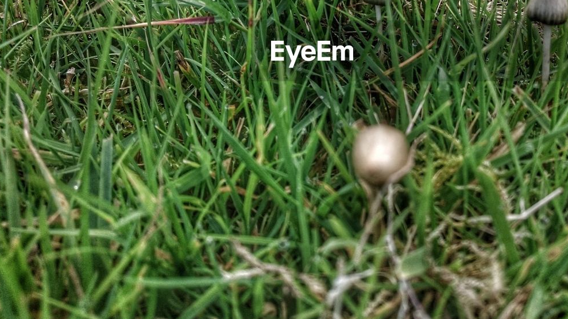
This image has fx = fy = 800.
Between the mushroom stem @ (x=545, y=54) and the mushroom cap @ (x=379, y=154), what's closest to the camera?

mushroom cap

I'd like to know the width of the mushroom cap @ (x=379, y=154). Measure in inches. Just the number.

0.5

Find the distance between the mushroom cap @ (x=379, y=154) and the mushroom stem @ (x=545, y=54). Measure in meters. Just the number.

0.068

